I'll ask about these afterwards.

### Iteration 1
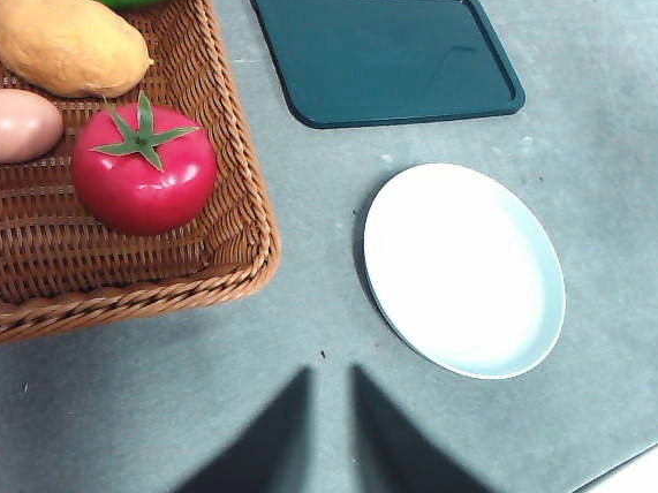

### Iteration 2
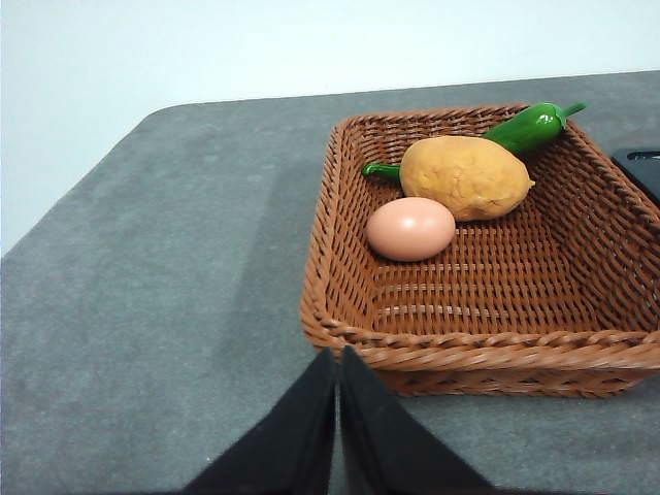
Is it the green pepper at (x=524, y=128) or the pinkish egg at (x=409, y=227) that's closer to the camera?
The pinkish egg.
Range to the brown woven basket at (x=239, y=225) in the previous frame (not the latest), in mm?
337 mm.
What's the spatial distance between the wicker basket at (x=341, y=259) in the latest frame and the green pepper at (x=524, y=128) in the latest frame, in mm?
200 mm.
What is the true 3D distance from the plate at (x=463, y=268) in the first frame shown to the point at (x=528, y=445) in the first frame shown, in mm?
145 mm.
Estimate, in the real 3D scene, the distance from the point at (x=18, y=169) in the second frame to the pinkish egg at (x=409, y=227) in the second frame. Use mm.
687 mm.
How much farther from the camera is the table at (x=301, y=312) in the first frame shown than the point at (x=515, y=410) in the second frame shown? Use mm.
140 mm.
